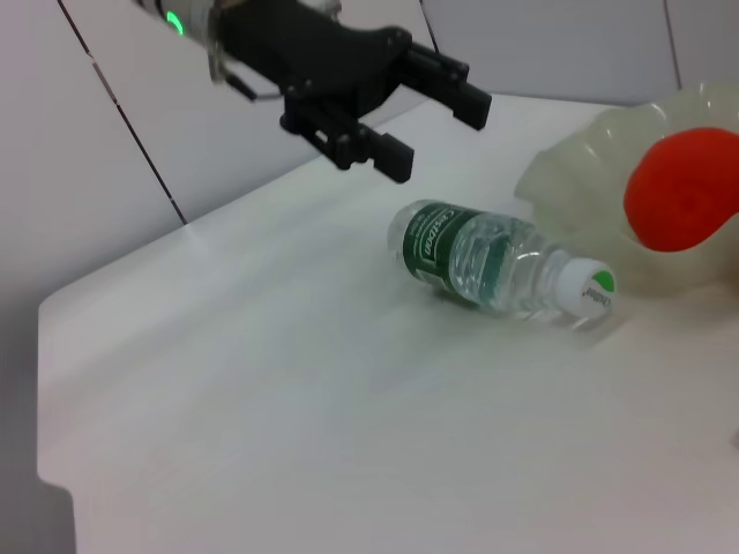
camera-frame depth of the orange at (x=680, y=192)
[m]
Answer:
It's about 0.407 metres away.
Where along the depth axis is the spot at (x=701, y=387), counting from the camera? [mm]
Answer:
About 342 millimetres.
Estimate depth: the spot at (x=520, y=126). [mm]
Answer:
753 millimetres.
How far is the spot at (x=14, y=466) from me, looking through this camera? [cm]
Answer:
Estimated at 92.4 centimetres.
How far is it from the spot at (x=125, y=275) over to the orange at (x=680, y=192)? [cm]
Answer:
62.0 centimetres or so.
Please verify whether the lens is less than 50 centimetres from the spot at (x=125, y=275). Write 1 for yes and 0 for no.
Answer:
0
